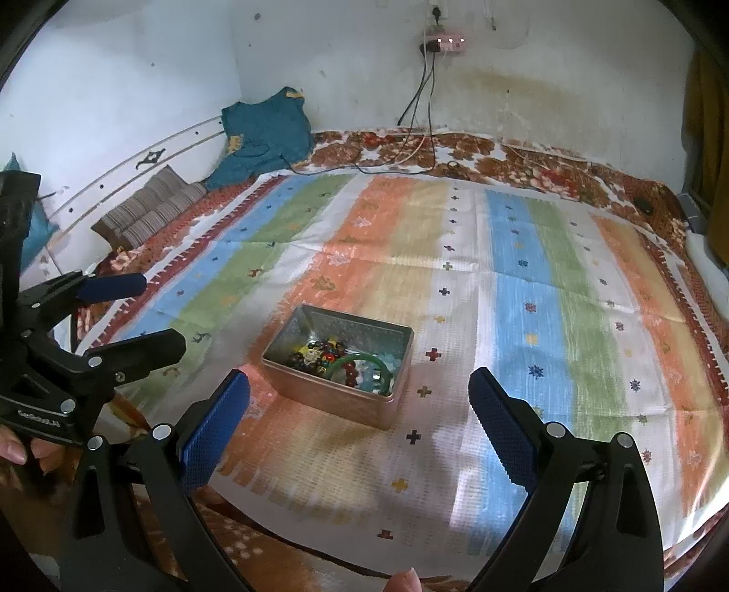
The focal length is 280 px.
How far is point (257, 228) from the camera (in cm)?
60.4
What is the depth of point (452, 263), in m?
0.452
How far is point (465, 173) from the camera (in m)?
0.761
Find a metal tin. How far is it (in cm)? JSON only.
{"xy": [310, 323], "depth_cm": 34.7}
